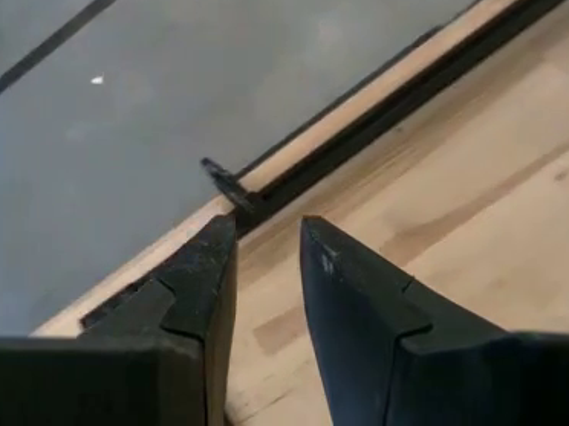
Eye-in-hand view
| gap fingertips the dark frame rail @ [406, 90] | 13.6 inches |
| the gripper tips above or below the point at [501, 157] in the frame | below |
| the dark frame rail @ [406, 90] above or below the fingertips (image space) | above |
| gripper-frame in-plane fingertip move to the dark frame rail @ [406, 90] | 5.5 inches right and 1.4 inches down |
